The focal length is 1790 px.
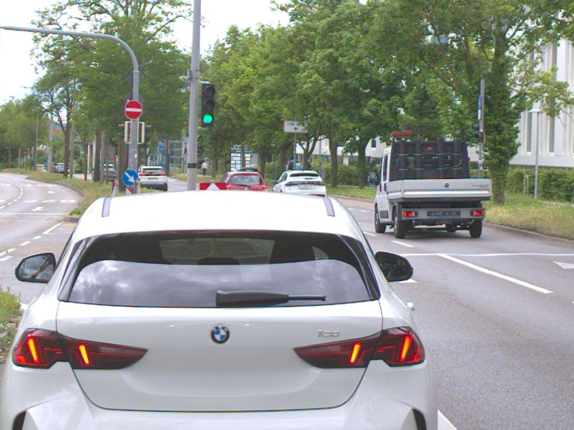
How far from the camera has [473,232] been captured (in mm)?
40392

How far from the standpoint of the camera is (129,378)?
659cm

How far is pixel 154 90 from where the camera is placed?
60.7 meters

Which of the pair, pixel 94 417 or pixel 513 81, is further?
pixel 513 81

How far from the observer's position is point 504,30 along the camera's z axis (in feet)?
196

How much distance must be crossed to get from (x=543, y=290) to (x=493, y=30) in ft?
123

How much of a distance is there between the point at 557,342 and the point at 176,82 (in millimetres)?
44641

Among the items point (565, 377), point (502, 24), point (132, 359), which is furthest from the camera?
point (502, 24)

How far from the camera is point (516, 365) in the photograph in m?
15.0

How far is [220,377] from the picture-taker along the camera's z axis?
6.59 m

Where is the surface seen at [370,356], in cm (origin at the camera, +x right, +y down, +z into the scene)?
(30, 52, 658)

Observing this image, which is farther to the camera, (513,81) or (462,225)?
(513,81)

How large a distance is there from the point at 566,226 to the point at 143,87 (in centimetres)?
2217

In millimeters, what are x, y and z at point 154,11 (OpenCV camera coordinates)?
(-4637, -7061, 62446)

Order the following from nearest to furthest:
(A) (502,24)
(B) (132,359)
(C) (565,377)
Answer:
(B) (132,359) → (C) (565,377) → (A) (502,24)

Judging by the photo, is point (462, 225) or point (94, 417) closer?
point (94, 417)

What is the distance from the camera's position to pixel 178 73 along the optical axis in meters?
61.6

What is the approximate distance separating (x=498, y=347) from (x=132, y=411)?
10.2 meters

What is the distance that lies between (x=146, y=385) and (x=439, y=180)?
33.8 m

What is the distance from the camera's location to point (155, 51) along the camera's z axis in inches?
2418

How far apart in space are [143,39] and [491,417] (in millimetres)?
51567

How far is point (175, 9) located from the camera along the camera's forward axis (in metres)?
72.1

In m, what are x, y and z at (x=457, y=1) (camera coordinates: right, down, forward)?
(5.62, -7.00, 59.06)
